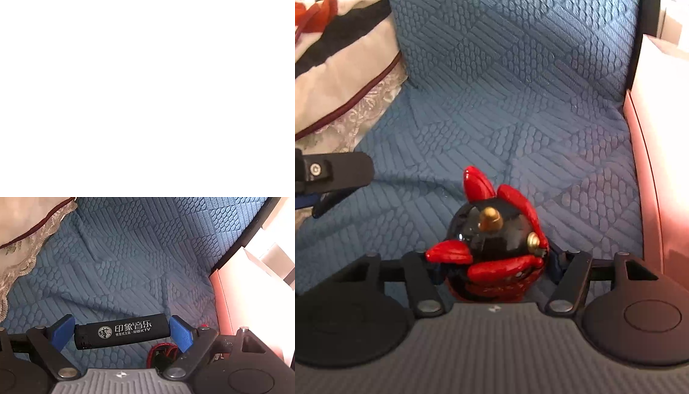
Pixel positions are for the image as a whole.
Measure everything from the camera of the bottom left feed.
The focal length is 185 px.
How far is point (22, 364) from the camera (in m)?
0.059
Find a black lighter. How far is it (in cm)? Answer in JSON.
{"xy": [123, 331], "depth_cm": 12.9}
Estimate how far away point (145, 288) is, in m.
0.319
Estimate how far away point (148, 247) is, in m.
0.395
